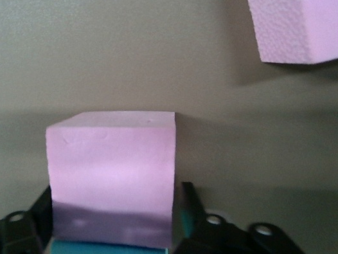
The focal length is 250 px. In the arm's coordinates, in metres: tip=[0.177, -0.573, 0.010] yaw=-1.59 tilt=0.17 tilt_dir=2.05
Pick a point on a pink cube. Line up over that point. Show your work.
Pink cube: pixel (112, 170)
Spot straight below the gripper: (122, 198)
Gap right in the image ≈ 0.004 m
Gap up in the image ≈ 0.038 m
Image right, in the arm's axes = (cos(yaw), sin(yaw)) = (cos(-1.59), sin(-1.59)) = (-0.019, -1.000)
Image up, in the arm's axes = (-sin(yaw), cos(yaw)) = (1.000, -0.019)
Move = gap right * image right + gap up * image up = 0.004 * (-0.019, -1.000) + 0.038 * (1.000, -0.019) = (0.038, -0.005) m
Goal = tip + move = (0.177, -0.573) + (0.038, -0.005) = (0.215, -0.578) m
Length of the move = sqrt(0.038^2 + (-0.005)^2) = 0.038 m
Already lined up (within 0.02 m)? 0.038 >= 0.02, so no
